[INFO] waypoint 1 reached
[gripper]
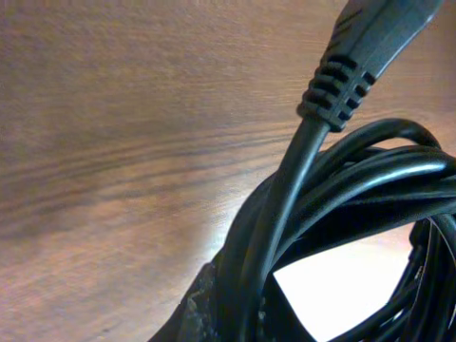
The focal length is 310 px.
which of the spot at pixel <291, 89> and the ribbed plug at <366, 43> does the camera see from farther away The spot at pixel <291, 89>.
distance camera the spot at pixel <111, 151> 0.190 metres.
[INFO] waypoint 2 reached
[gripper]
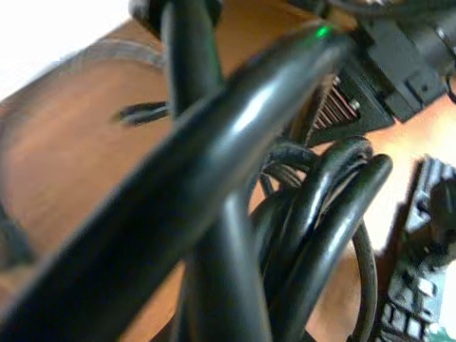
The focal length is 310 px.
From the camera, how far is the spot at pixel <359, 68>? 0.187 metres.
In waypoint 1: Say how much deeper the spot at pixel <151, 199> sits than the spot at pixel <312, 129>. 0.127 metres.
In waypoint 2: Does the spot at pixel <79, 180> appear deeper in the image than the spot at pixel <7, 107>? No.
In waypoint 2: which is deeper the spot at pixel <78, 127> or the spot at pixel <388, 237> The spot at pixel <78, 127>.
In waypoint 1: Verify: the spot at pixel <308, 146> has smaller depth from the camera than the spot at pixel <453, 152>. Yes.
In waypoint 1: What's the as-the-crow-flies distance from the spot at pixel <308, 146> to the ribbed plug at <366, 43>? 0.028 metres.
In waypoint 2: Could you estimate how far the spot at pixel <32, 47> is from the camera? 0.608 metres.
